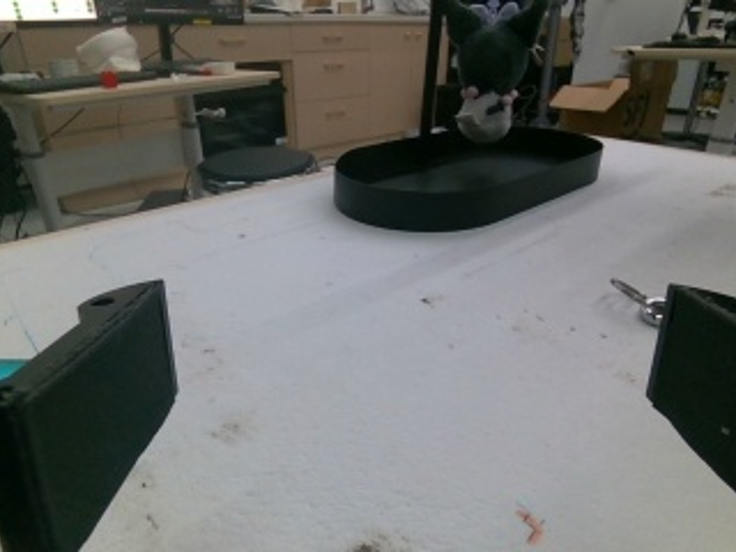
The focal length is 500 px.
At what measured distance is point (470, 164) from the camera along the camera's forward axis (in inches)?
20.88

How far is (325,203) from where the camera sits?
16.59 inches

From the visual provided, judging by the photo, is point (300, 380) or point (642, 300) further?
point (642, 300)

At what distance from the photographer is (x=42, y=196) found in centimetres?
156.3

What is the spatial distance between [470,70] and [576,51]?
3.175 m

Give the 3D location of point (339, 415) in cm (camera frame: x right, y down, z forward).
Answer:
(-1.1, 5.4, 19.4)

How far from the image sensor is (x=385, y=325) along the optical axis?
0.823 ft

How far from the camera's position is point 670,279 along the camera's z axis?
0.970ft

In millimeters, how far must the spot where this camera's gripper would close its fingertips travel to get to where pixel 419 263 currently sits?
205

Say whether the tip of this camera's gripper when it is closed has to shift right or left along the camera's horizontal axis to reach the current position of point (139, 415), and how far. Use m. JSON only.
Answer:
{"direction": "left", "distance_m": 0.044}

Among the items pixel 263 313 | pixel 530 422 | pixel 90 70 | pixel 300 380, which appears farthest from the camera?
pixel 90 70

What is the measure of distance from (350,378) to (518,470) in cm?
7.7

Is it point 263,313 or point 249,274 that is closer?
point 263,313

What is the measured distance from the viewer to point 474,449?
178mm

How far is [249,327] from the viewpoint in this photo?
0.822ft

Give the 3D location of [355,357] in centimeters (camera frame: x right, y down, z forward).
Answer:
(-0.6, 3.7, 22.7)

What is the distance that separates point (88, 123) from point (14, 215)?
681 millimetres

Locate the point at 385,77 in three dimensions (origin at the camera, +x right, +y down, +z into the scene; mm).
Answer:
(104, -1201, 3011)

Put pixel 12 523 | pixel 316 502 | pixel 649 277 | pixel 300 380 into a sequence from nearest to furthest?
pixel 12 523, pixel 316 502, pixel 300 380, pixel 649 277

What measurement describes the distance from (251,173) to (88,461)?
1.212 m

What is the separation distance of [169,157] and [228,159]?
731mm

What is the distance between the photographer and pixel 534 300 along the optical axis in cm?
27.4

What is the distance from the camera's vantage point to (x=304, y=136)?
2815 mm

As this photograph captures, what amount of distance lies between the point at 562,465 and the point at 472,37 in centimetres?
38.9

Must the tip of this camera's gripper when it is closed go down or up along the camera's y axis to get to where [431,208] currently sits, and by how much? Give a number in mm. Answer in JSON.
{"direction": "up", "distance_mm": 55}

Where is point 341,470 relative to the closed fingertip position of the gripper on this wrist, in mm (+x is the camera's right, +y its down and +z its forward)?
(-17, 59, 56)

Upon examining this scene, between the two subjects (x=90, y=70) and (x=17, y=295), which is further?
(x=90, y=70)
